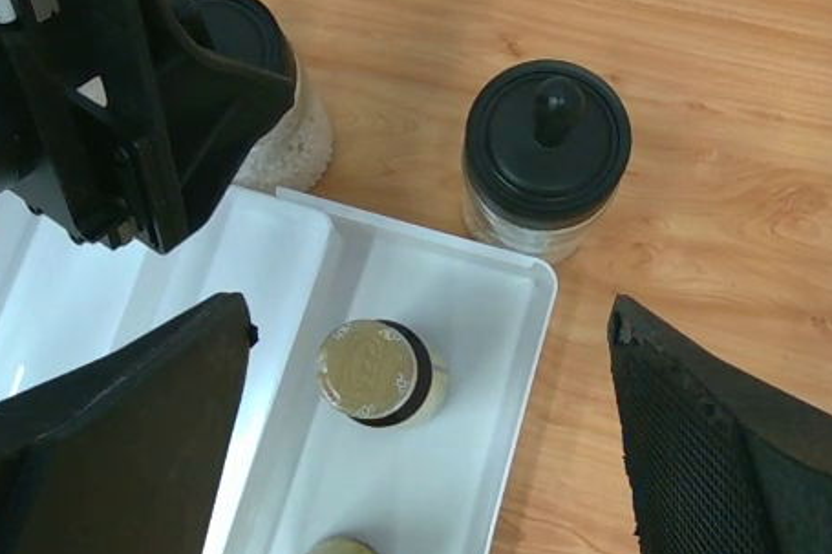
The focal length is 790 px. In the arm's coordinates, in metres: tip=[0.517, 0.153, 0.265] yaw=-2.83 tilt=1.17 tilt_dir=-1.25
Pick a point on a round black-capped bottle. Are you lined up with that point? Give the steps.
Round black-capped bottle: at (547, 130)
Where the gripper would land if lowered vertically: (447, 394)
Offset right in the picture ≈ 0.037 m
Offset up in the picture ≈ 0.083 m
Picture right, in the arm's axes = (cos(yaw), sin(yaw)) = (cos(-2.83), sin(-2.83)) = (-0.952, -0.307)
Picture up, in the arm's axes = (-sin(yaw), cos(yaw)) = (0.307, -0.952)
Move = offset right * picture right + offset up * picture up = 0.037 * (-0.952, -0.307) + 0.083 * (0.307, -0.952) = (-0.010, -0.090) m
New position = tip + move = (0.517, 0.153) + (-0.010, -0.090) = (0.507, 0.063) m
Length of the move = sqrt((-0.010)^2 + (-0.090)^2) = 0.091 m
Lined up (within 0.02 m)? 0.091 >= 0.02, so no
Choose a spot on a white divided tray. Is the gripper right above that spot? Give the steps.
White divided tray: at (326, 264)
Where the gripper would land if lowered vertically: (447, 394)
Offset right in the picture ≈ -0.056 m
Offset up in the picture ≈ 0.058 m
Picture right, in the arm's axes = (cos(yaw), sin(yaw)) = (cos(-2.83), sin(-2.83)) = (-0.952, -0.307)
Picture up, in the arm's axes = (-sin(yaw), cos(yaw)) = (0.307, -0.952)
Move = offset right * picture right + offset up * picture up = -0.056 * (-0.952, -0.307) + 0.058 * (0.307, -0.952) = (0.071, -0.038) m
New position = tip + move = (0.517, 0.153) + (0.071, -0.038) = (0.588, 0.115) m
Length of the move = sqrt(0.071^2 + (-0.038)^2) = 0.081 m
Lined up (within 0.02 m)? 0.081 >= 0.02, so no
